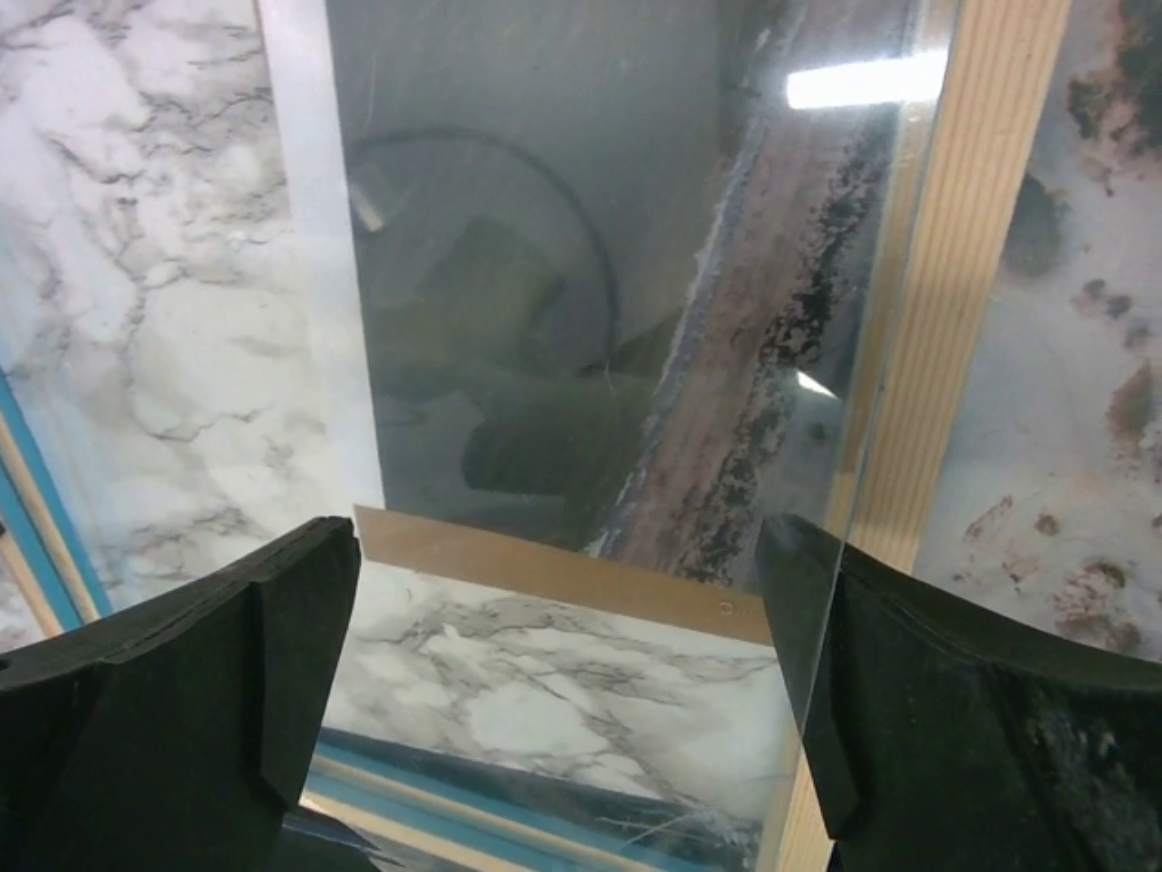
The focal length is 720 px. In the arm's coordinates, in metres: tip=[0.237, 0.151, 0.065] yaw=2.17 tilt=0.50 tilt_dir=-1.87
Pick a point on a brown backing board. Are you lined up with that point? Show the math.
Brown backing board: at (545, 564)
Where the gripper would land: (619, 435)
Error right in the image ≈ -0.023 m
Error up in the image ≈ -0.048 m
Image right, in the arm's axes = (cos(yaw), sin(yaw)) = (cos(2.17), sin(2.17)) = (-0.564, 0.826)
Image up, in the arm's axes = (-sin(yaw), cos(yaw)) = (-0.826, -0.564)
Move = error right × image right + error up × image up = -0.023 × (-0.564, 0.826) + (-0.048) × (-0.826, -0.564) = (0.053, 0.008) m
Goal = tip + move = (0.237, 0.151) + (0.053, 0.008) = (0.290, 0.159) m
Length of the move = √(0.053² + 0.008²) = 0.054 m
Lined up (within 0.02 m)? 0.054 ≥ 0.02, so no
